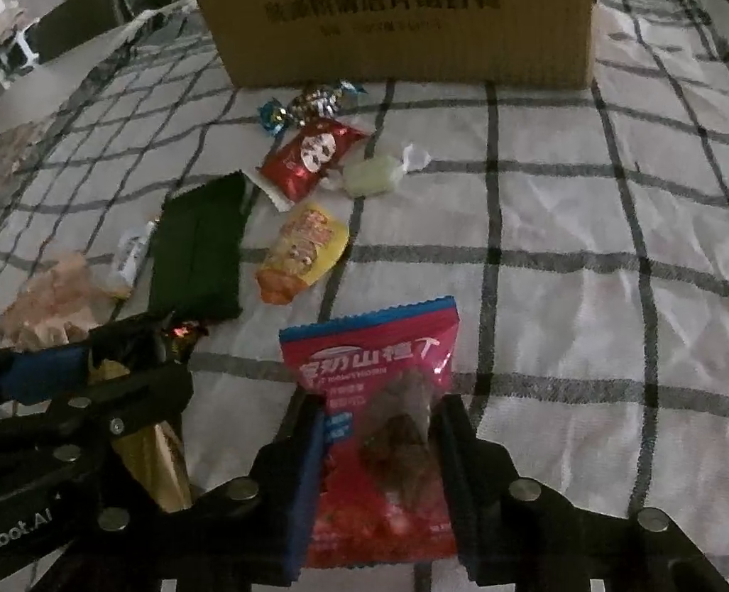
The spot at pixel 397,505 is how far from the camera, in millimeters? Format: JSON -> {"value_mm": 101}
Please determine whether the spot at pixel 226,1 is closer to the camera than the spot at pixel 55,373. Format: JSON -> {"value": false}
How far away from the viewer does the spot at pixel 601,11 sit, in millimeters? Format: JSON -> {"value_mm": 242}
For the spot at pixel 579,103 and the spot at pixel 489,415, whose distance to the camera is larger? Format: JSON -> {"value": "spot at pixel 579,103"}
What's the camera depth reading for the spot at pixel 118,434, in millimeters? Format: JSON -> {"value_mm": 105}
